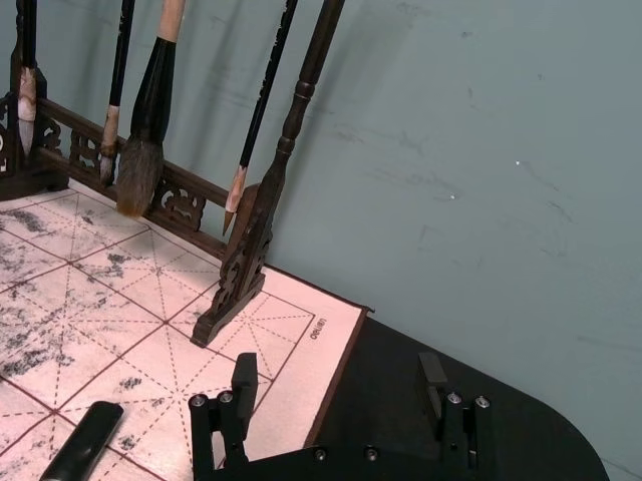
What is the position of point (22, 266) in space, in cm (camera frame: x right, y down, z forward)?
(-23.5, 2.0, 31.0)

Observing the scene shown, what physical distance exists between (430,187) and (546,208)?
0.103 metres

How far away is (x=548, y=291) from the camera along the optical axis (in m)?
0.378

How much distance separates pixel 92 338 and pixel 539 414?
38.9cm

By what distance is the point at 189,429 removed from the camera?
0.808ft

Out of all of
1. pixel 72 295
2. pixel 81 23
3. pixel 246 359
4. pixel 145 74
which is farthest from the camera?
pixel 81 23

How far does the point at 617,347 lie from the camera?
1.240ft

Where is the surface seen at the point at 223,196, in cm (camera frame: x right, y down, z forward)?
(-7.5, -3.4, 31.0)

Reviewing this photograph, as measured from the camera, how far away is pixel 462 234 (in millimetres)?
383

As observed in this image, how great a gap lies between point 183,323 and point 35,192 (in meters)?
0.227

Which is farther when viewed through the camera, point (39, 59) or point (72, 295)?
point (39, 59)

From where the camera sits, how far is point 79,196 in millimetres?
426

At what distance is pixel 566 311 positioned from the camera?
380 mm

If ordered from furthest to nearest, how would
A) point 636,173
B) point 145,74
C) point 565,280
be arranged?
1. point 565,280
2. point 636,173
3. point 145,74

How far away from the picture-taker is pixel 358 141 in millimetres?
380

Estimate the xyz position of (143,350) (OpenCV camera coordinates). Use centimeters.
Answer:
(-12.7, 8.0, 28.5)

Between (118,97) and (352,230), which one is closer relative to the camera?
(118,97)

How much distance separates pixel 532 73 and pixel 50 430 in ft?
1.380

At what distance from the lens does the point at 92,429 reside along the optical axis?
0.692 ft

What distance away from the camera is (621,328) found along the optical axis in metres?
0.371

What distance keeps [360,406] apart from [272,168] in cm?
19.4

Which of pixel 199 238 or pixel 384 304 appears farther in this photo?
pixel 384 304
